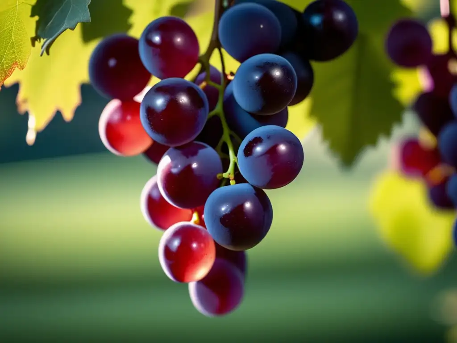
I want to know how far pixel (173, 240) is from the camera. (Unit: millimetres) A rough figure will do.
226

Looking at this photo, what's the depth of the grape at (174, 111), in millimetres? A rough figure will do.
216

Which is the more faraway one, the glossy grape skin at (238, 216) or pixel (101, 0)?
pixel (101, 0)

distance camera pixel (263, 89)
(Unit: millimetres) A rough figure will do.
211

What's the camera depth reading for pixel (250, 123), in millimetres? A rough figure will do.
224

